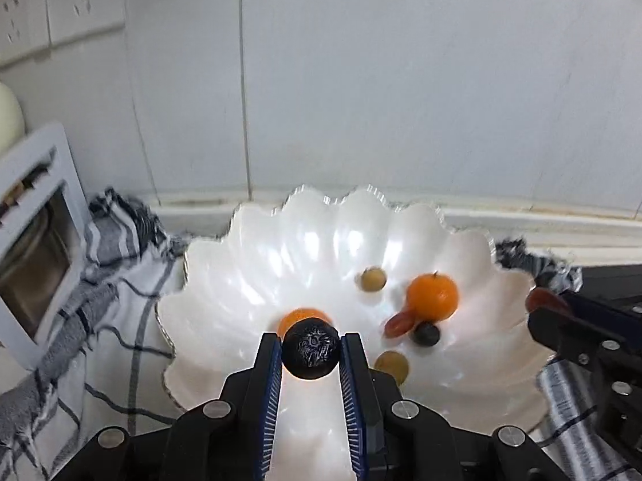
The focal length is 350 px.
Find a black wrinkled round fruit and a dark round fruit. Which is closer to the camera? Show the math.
Black wrinkled round fruit: at (311, 350), depth ≈ 11.6 cm
Dark round fruit: at (426, 333), depth ≈ 27.1 cm
Comparison: 11.6 < 27.1
Answer: black wrinkled round fruit
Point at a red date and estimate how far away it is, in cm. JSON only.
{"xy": [398, 324], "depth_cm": 27.7}
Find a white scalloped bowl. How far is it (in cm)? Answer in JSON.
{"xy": [257, 265], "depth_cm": 30.2}
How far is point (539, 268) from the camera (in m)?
0.303
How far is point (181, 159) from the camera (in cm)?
33.0
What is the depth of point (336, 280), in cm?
32.6
